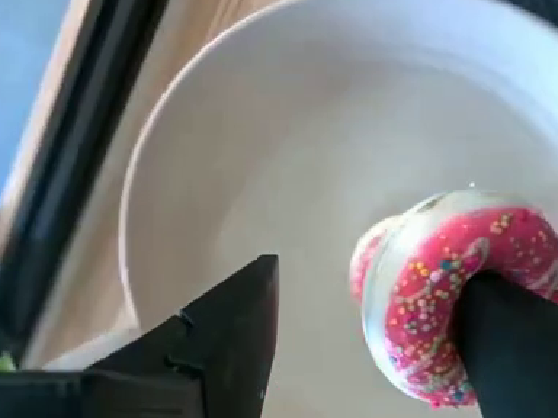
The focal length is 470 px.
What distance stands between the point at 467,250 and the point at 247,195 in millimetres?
118

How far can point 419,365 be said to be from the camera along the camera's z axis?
0.291 feet

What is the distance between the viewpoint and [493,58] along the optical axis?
140mm

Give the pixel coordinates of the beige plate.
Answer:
[300, 140]

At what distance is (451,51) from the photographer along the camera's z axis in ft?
0.48

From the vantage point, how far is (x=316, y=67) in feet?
0.54

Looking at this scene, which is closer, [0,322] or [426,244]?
[426,244]

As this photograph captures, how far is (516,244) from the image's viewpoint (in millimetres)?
83

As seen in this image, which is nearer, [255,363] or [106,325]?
[255,363]

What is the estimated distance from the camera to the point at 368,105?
0.547ft

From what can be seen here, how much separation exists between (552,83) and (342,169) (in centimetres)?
7.7

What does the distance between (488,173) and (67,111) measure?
0.17 m

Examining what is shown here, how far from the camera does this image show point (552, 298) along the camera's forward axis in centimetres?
9.0

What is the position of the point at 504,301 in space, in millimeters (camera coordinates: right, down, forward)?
(39, 16, 78)

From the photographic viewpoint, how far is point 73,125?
20.6 centimetres

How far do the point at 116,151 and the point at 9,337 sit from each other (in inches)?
3.84

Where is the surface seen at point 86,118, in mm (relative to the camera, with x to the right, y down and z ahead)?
(-78, -38, 203)

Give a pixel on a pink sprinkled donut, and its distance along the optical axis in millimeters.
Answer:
(422, 304), 84 millimeters

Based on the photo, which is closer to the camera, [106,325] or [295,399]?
[295,399]
